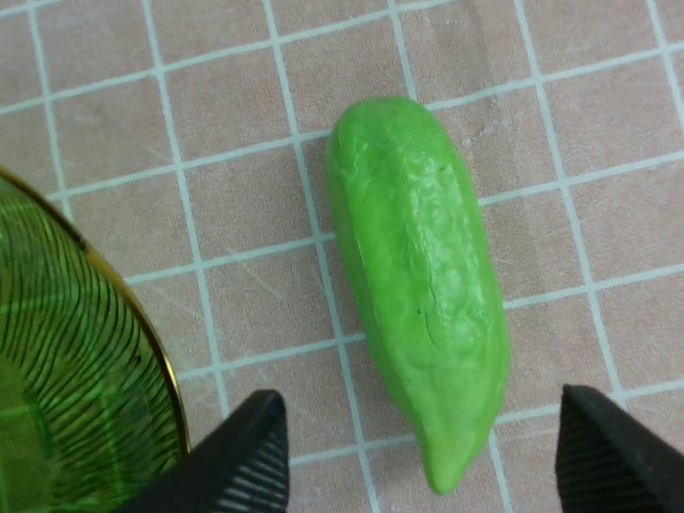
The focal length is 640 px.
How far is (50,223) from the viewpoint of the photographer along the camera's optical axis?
0.24 m

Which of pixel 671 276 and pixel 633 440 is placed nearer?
pixel 633 440

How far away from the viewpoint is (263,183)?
0.864 ft

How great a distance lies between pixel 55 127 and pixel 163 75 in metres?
0.05

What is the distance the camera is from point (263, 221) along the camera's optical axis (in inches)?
10.32

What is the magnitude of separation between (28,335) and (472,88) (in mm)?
201

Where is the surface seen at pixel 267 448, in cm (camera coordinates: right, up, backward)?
(-1.2, -3.1, -10.4)

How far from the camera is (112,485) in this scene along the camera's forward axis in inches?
10.13

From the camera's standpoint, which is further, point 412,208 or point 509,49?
point 509,49

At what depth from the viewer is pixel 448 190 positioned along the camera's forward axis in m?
0.21

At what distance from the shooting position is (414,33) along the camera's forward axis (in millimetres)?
259

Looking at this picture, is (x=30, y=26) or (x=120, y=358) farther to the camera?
(x=30, y=26)

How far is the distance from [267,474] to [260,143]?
181mm

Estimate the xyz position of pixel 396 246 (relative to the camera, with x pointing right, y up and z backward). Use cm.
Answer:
(1.8, 0.3, -20.8)

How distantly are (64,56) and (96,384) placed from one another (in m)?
0.14

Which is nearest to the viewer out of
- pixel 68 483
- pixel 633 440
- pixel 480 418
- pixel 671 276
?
pixel 633 440

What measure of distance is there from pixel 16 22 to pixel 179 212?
0.360 ft

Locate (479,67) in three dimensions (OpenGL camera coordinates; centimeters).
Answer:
(5.5, 7.5, -25.4)

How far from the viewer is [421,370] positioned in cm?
20.4

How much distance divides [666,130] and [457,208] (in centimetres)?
9.7

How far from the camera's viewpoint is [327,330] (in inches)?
10.00

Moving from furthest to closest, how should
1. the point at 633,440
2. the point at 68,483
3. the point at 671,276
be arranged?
the point at 68,483, the point at 671,276, the point at 633,440

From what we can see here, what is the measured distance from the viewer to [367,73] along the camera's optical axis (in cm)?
26.1
